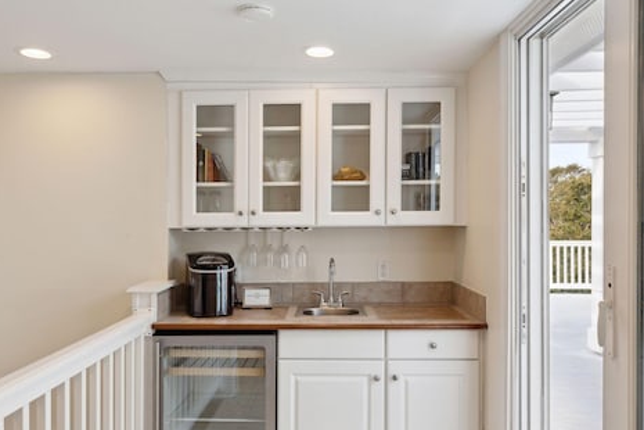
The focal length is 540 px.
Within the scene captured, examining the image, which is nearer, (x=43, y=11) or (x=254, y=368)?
(x=43, y=11)

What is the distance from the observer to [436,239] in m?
3.27

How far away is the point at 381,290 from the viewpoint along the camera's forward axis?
3.26 m

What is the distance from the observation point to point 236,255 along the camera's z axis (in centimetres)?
331

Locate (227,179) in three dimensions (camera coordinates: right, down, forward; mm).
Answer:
(-527, -197, 3049)

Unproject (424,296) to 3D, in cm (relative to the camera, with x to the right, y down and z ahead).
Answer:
(63, 50, 325)

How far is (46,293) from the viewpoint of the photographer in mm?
3039

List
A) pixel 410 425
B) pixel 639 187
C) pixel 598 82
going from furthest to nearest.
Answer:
pixel 598 82 → pixel 410 425 → pixel 639 187

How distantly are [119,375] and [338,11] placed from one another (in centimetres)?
179

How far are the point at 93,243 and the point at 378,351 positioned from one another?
1.68 meters

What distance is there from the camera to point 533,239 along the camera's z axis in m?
2.27

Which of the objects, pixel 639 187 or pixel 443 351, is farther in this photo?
pixel 443 351

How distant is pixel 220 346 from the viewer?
267cm

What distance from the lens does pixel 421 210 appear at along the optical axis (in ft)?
9.81

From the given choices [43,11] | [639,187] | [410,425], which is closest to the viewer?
[639,187]

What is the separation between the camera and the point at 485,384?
2.62 meters

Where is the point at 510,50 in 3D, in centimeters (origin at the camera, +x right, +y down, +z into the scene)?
(83, -72, 233)

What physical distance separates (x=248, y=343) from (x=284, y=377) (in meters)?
0.25

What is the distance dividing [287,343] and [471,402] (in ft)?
3.20

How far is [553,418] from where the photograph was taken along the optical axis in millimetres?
3517

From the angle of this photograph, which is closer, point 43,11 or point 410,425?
point 43,11

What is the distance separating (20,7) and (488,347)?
250 cm

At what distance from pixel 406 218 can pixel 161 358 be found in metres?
1.48
